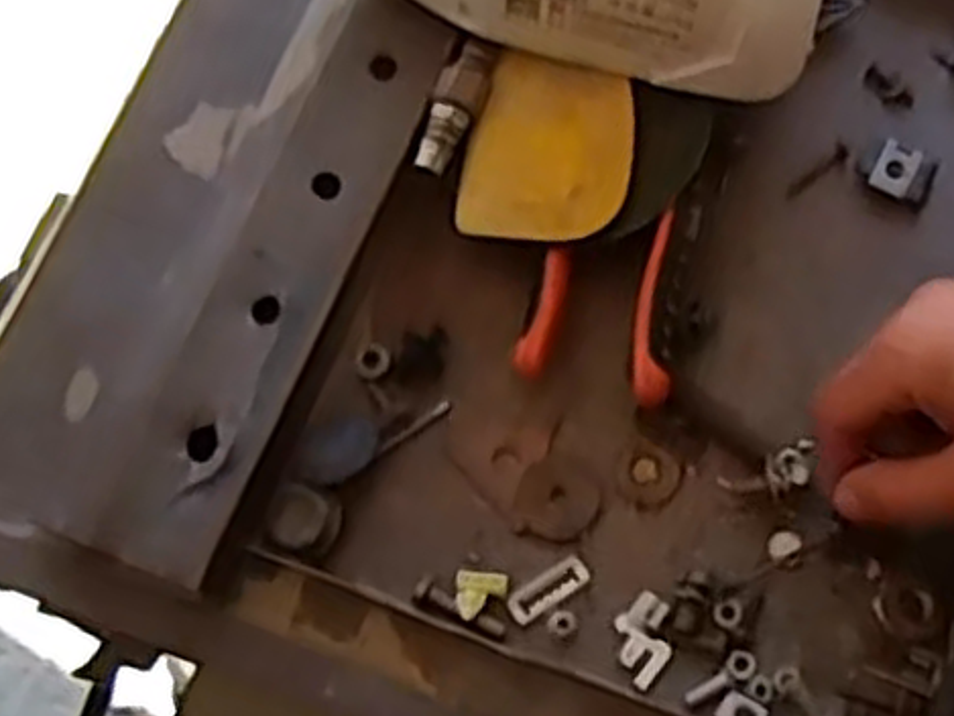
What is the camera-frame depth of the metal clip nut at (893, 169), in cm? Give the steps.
Edges: (862, 157), (930, 187)
True span across the line of sight: about 2.9 cm
Span in pixels = sqrt((930 - 862)^2 + (187 - 157)^2) = 74 px
Focal length: about 1300 px
Depth = focal length * true span / span in pixels = 1300 * 2.9 / 74 = 50.9 cm
